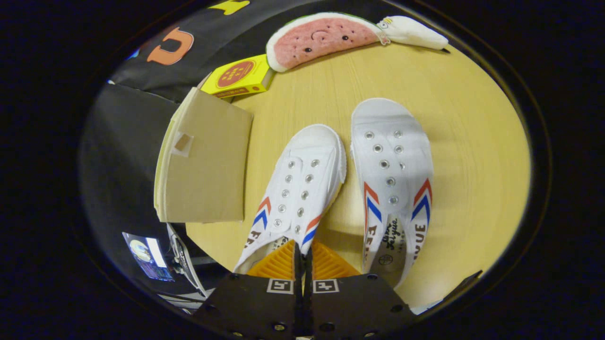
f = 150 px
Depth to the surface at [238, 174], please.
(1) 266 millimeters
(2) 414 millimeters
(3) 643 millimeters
(1) 266 millimeters
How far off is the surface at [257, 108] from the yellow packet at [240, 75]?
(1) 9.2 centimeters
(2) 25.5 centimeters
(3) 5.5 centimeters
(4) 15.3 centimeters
(4) 15.3 centimeters
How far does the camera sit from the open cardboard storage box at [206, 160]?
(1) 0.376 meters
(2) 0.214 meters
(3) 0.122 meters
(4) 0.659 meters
(2) 0.214 meters
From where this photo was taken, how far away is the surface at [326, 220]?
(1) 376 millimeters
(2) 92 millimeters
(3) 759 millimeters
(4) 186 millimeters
(4) 186 millimeters
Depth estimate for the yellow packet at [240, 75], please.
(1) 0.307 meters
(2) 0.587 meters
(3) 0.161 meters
(1) 0.307 meters
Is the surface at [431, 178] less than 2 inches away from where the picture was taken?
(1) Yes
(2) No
(2) No
